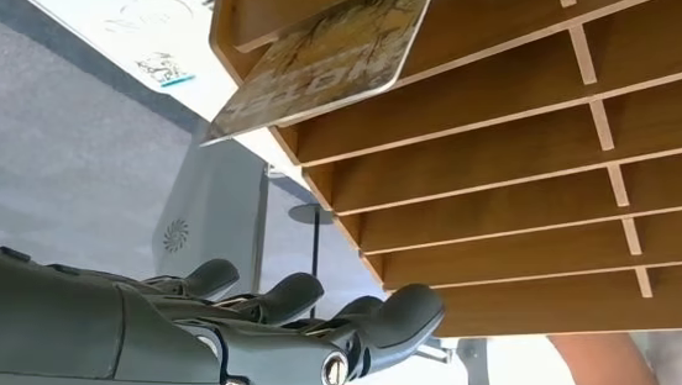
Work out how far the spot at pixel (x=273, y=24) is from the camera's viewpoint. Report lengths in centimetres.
Around 16.3 centimetres.
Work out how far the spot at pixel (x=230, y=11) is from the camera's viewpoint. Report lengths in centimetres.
Around 17.6 centimetres.
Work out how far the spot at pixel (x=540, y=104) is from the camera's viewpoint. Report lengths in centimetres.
Around 16.0 centimetres.
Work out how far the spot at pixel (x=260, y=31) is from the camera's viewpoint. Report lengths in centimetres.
Around 16.6 centimetres.
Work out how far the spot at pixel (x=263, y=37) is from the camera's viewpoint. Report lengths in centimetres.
Around 16.5 centimetres.
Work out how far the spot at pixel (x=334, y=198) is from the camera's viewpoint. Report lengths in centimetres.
Around 21.5 centimetres.
